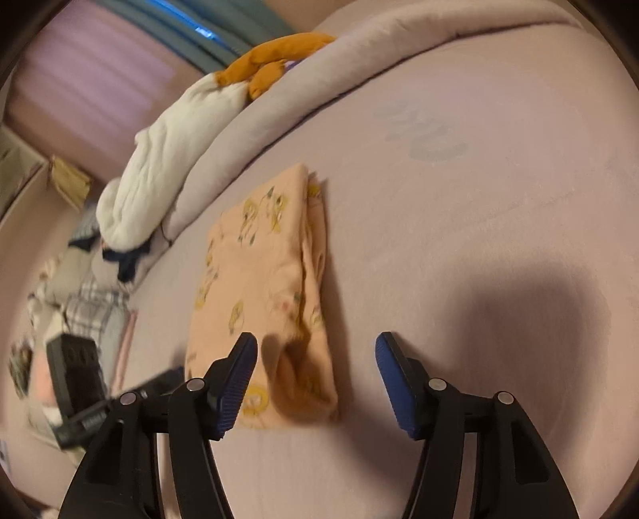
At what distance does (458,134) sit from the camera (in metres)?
0.137

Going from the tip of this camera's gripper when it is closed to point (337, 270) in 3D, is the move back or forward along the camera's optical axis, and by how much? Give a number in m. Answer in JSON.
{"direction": "forward", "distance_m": 0.031}

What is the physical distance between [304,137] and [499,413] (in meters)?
0.345

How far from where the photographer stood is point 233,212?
0.254 m

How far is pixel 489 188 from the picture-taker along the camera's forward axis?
4.29 inches

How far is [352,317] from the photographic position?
0.450ft

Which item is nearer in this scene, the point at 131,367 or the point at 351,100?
the point at 351,100

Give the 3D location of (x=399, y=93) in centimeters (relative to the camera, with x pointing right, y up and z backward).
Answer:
(8.8, 20.1, -20.7)

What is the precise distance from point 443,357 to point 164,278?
1.859 ft

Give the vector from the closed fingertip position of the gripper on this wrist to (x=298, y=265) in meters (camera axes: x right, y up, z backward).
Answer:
(-0.014, 0.042, -0.021)

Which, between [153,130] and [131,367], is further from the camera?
[131,367]

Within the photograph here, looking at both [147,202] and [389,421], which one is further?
[147,202]

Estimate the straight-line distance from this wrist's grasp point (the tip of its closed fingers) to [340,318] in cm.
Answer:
2.0

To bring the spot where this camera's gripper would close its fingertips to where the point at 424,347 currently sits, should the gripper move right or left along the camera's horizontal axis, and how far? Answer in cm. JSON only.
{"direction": "right", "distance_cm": 4.8}

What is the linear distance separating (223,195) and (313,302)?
0.369m

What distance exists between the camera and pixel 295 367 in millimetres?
125

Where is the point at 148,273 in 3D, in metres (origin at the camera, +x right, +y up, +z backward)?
(-0.571, 0.004, -0.669)

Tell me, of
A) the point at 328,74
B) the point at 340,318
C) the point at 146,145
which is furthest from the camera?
the point at 146,145

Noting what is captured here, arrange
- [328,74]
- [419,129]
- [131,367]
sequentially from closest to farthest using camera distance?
[419,129]
[328,74]
[131,367]

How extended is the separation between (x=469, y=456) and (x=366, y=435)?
0.174 feet

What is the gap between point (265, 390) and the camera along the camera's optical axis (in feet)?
0.394

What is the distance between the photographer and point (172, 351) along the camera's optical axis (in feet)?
0.959

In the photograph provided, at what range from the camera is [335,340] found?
138 mm

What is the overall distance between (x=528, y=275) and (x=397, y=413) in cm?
8.4

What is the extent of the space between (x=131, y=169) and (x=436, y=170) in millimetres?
581

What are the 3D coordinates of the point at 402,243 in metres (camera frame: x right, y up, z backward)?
(0.048, 0.018, -0.136)

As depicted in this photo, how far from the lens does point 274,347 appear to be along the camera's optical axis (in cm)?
12.7
